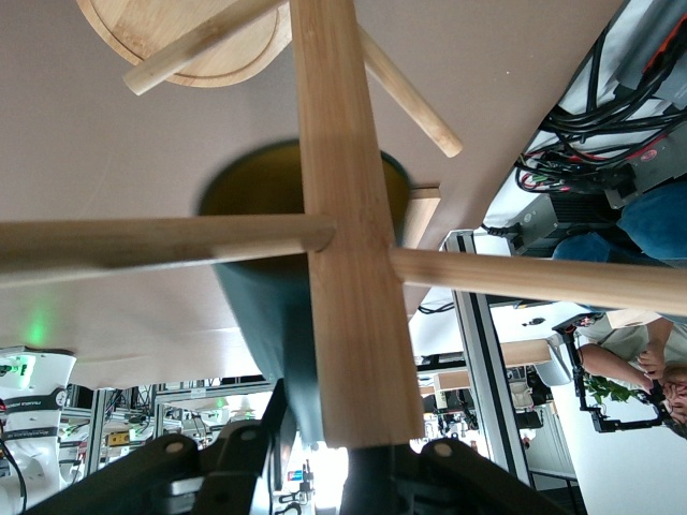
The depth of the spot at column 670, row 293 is 8.3 cm.
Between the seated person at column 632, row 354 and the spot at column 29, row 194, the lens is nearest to the spot at column 29, row 194.
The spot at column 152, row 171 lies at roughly 44.8 cm from the camera.
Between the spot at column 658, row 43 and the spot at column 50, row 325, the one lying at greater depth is the spot at column 50, row 325.
